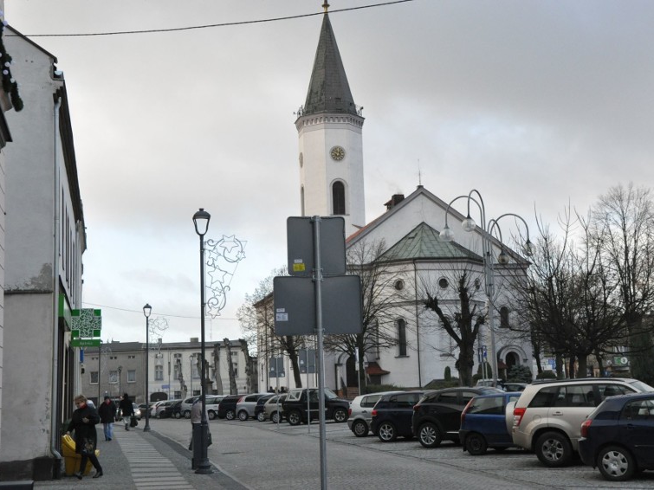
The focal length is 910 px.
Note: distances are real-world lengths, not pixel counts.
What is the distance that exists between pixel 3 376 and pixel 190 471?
4467 millimetres

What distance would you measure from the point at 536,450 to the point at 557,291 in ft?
68.6

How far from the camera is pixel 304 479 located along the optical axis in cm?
1693

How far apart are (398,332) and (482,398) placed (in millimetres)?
44435

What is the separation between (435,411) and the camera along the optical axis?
23.9m

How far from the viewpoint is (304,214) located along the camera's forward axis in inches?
2949

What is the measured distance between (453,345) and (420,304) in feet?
13.4

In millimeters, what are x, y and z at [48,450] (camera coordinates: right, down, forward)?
(-5552, 4096, 18255)

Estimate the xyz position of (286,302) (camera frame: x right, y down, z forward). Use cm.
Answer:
(-39, 56, 883)

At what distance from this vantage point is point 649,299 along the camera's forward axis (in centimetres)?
3828

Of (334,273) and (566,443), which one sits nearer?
(334,273)

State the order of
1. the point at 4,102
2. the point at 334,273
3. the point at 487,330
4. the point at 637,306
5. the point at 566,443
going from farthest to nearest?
the point at 487,330 → the point at 637,306 → the point at 566,443 → the point at 4,102 → the point at 334,273

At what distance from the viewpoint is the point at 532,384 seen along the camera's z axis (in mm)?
18467

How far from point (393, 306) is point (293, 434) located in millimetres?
30520

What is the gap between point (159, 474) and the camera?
1918cm

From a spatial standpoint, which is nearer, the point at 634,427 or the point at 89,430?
the point at 634,427

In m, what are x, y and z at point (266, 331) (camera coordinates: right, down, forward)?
(-4.01, 5.70, 60.49)

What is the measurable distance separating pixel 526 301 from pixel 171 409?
36443 mm

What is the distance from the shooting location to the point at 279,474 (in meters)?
18.1

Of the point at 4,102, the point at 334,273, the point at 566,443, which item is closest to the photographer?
the point at 334,273

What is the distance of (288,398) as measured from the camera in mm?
41743

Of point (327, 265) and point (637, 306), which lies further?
point (637, 306)

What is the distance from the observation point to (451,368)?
6403 centimetres
